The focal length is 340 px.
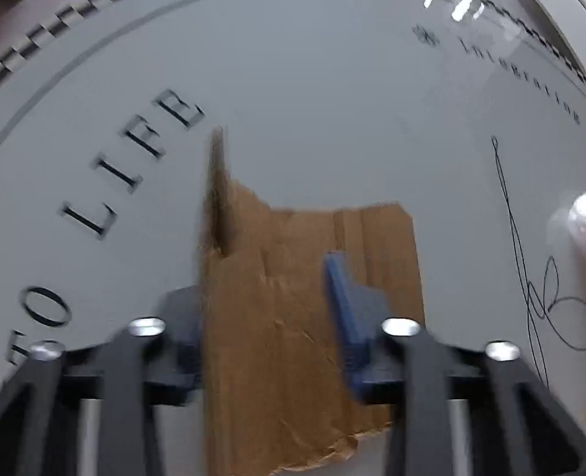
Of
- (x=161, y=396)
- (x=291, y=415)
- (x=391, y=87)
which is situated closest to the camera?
(x=161, y=396)

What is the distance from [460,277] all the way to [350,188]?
0.072 meters

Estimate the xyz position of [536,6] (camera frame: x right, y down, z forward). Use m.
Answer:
(1.436, -1.235, 1.247)

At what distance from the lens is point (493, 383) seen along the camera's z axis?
0.063m

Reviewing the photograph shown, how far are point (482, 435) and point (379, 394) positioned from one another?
2.8 centimetres

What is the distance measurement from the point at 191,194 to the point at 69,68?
10.9 centimetres

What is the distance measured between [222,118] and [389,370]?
0.132 meters

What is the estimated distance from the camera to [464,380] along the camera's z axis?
2.77 inches

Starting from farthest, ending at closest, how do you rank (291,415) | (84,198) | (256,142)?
(256,142), (84,198), (291,415)

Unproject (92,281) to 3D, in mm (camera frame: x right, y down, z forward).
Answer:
(-78, 20, 119)

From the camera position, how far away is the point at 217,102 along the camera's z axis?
0.517ft

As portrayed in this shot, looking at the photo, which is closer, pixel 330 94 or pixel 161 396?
pixel 161 396

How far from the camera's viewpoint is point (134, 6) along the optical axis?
16.7 cm

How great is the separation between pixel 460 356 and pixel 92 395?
0.091 m

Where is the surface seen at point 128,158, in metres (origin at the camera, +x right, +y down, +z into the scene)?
(-0.073, -0.034, 0.138)

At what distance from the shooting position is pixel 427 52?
21.2cm

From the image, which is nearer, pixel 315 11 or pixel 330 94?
pixel 330 94

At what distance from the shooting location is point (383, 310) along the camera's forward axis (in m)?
0.093

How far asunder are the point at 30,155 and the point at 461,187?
227mm

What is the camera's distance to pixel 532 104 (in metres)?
0.230

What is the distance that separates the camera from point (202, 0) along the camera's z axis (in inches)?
7.12

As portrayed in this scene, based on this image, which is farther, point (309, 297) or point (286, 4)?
point (286, 4)

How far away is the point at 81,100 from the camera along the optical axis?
0.140 metres
